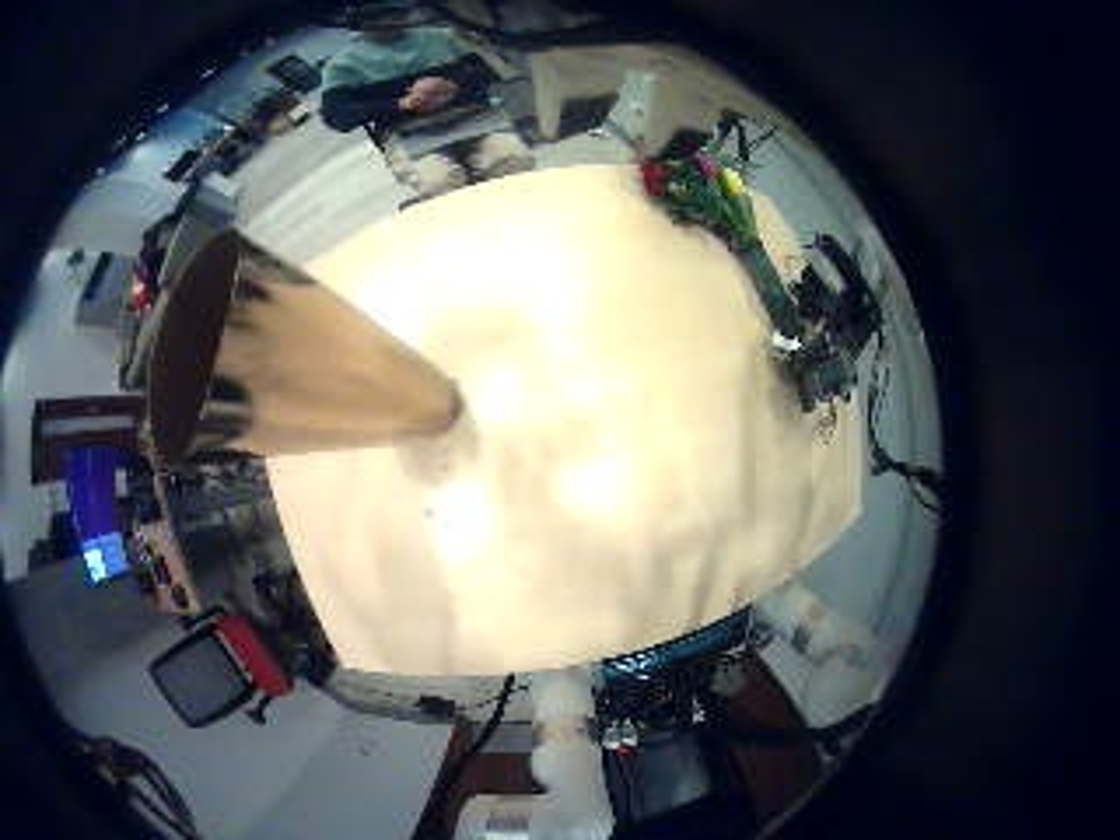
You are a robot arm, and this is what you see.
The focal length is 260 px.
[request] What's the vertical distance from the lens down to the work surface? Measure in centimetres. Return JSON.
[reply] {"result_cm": 32.0}
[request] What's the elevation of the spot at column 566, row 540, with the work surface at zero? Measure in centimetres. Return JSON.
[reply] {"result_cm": 0.0}
